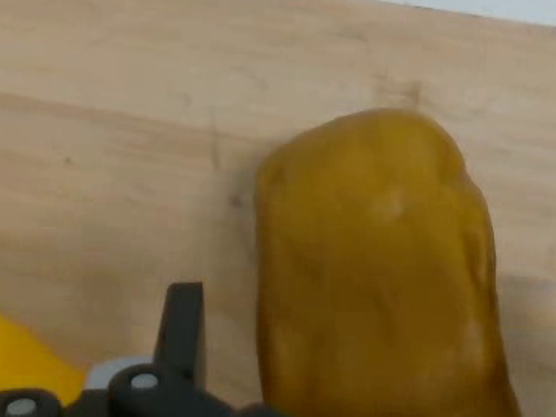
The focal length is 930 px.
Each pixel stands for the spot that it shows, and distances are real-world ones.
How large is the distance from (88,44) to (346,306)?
0.12 metres

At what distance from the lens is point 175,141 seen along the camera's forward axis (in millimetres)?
266

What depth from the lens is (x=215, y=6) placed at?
278 mm

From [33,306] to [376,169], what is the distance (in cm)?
10.2

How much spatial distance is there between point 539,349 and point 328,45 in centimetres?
10.3

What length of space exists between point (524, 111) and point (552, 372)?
0.07 meters

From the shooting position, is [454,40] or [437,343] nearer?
[437,343]

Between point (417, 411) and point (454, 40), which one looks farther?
point (454, 40)

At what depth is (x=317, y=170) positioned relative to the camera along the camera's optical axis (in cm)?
22.9

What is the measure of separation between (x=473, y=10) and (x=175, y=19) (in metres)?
0.10

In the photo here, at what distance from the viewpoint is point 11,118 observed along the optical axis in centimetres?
27.0

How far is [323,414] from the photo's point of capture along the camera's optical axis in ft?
0.70

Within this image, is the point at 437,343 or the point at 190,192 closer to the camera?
the point at 437,343

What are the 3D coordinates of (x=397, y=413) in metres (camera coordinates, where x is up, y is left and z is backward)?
(-0.046, -0.027, -0.212)

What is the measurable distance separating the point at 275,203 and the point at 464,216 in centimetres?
4.6

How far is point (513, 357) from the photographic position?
0.25 metres

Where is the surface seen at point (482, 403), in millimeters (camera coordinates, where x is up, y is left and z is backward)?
(-44, -46, -215)

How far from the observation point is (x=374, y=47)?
27.2 centimetres

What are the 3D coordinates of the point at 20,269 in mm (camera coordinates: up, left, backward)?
(-17, 71, -258)

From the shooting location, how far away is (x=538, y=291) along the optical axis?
25.1 cm

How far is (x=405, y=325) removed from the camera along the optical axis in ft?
0.71
